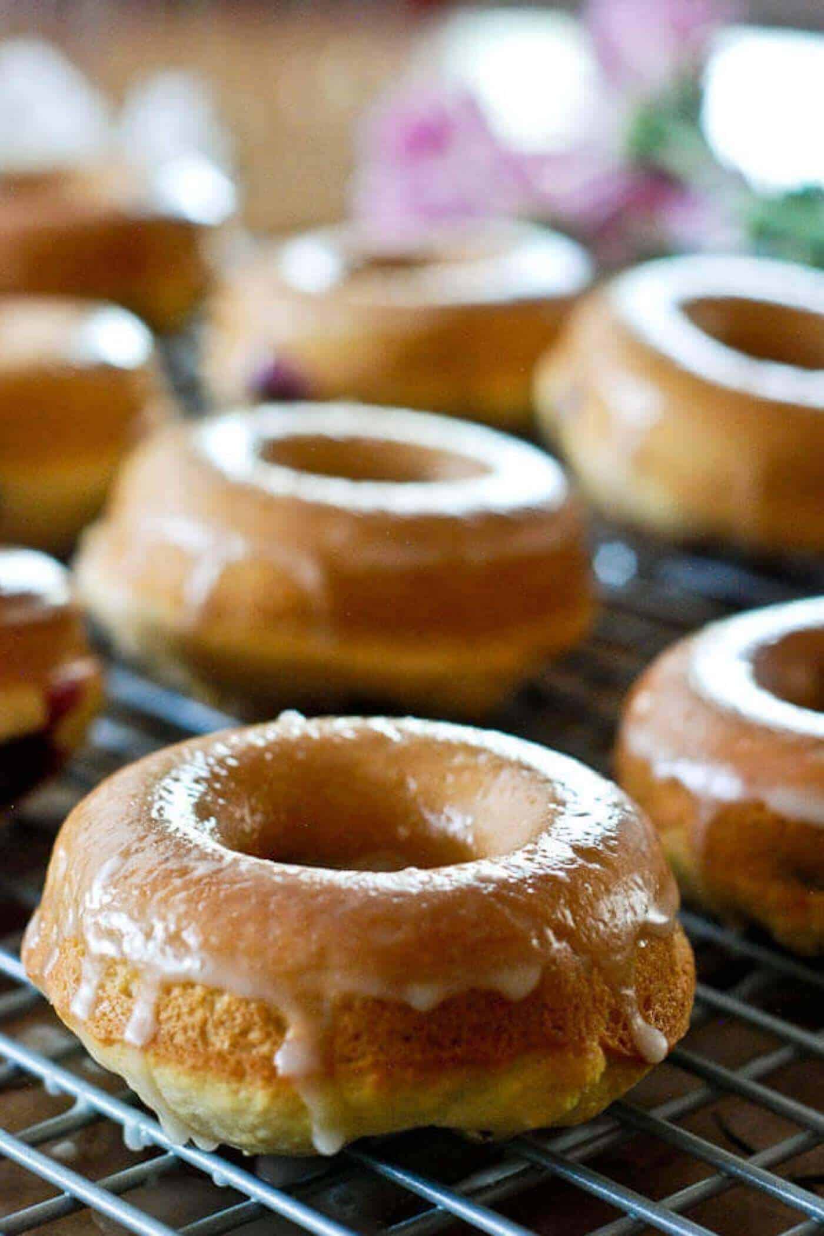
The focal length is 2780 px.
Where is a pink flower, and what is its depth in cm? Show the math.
Position in the image: (432, 165)
Edges: (358, 167), (521, 162)
Span in the image = sqrt((521 - 358)^2 + (167 - 162)^2) = 163 px
True span: about 4.2 cm
Depth = focal length * true span / span in the image = 2780 * 4.2 / 163 = 71.6 cm
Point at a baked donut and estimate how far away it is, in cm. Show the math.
Position in the image: (364, 936)
Edges: (32, 921), (690, 950)
Span in the image = sqrt((690 - 32)^2 + (950 - 921)^2) = 659 px
True span: about 8.2 cm
Depth = focal length * true span / span in the image = 2780 * 8.2 / 659 = 34.6 cm
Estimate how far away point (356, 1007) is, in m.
0.337
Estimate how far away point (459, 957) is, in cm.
33.8
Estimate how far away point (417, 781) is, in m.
0.384
